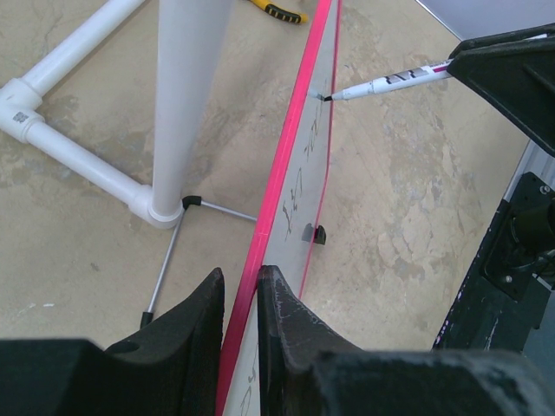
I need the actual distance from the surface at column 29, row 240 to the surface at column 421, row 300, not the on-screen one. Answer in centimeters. 45.5 cm.
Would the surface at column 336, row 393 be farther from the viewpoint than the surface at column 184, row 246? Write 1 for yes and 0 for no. 0
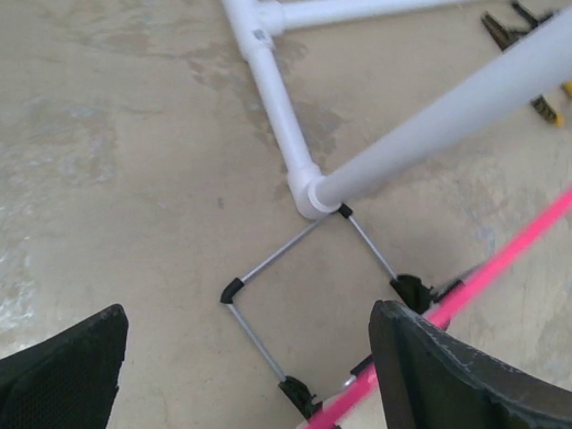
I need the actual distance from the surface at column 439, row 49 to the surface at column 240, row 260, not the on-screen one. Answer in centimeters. 34.4 cm.
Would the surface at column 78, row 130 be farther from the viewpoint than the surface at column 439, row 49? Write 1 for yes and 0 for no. 0
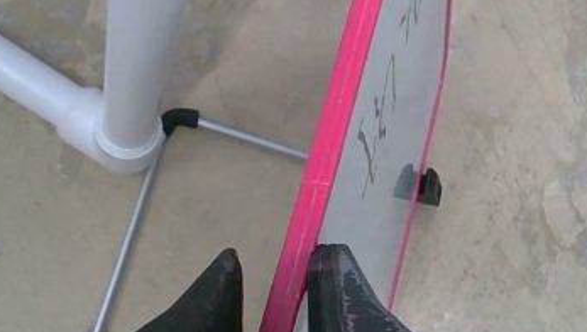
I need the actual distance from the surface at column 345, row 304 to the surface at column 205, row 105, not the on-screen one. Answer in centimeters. 33.0 cm.
